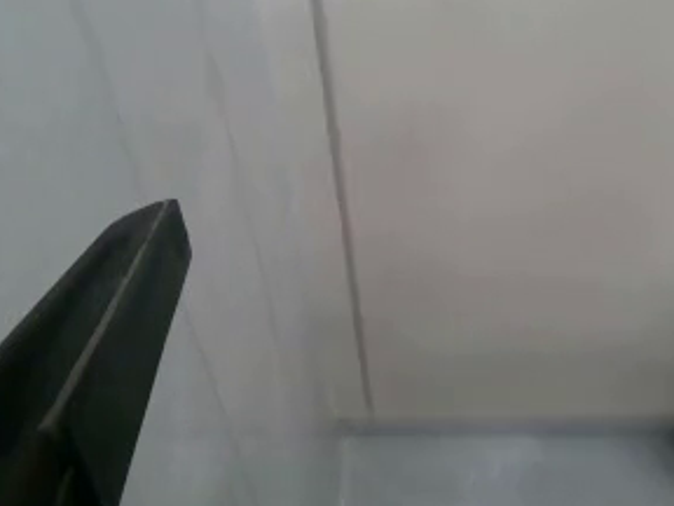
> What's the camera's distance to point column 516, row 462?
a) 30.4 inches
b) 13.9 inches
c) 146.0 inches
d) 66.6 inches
a)
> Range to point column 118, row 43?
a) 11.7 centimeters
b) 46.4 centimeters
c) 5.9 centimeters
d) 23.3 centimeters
d)
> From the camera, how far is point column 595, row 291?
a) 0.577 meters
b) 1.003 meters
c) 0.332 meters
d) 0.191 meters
a)
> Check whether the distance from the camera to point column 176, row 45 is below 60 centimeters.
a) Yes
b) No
a)
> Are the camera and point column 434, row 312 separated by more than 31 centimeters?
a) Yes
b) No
a)
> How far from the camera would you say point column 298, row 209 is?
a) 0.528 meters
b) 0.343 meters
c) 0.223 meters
a)
